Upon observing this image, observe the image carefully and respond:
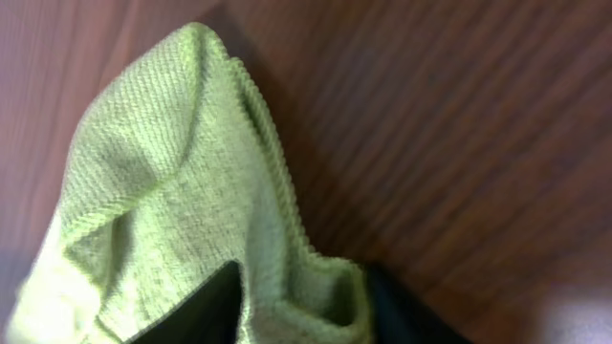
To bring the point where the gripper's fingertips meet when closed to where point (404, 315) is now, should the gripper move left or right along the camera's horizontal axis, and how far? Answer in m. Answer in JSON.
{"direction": "right", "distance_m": 0.020}

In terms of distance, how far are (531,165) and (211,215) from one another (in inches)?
3.77

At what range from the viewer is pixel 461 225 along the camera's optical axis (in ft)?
0.266

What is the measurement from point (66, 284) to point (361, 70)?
7.01 inches

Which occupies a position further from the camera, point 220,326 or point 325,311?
point 325,311

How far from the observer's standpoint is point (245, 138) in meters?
0.100

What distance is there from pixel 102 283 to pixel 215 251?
0.075 metres

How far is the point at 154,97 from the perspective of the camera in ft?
0.352

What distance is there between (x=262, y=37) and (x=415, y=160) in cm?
6.3

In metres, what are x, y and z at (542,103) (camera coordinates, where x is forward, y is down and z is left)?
(0.070, -0.015, -0.054)

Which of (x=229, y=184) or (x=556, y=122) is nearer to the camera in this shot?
(x=556, y=122)

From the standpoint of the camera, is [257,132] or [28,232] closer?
[257,132]

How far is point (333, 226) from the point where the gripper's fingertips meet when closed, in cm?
2.0

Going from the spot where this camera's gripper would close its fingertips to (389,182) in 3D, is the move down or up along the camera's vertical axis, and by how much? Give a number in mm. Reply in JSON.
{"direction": "up", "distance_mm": 32}

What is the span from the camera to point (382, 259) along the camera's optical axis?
0.305 feet

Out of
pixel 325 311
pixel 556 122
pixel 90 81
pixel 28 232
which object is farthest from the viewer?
pixel 28 232

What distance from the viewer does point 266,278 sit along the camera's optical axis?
96 millimetres

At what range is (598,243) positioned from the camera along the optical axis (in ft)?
0.224

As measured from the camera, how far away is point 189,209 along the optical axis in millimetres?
114

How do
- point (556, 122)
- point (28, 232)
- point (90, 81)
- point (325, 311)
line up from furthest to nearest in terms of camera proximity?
point (28, 232) → point (90, 81) → point (325, 311) → point (556, 122)

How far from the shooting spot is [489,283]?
8.0 cm

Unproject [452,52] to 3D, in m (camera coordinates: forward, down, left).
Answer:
(0.077, -0.030, -0.037)

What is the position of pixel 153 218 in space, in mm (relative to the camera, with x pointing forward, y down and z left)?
(124, 19, 60)

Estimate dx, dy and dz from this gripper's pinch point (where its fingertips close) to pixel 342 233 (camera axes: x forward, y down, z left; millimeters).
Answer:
(3, -15, -13)

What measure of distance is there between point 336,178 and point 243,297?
4.5 cm

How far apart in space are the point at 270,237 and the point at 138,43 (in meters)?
0.104

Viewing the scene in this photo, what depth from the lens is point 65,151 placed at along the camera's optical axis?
0.177 metres
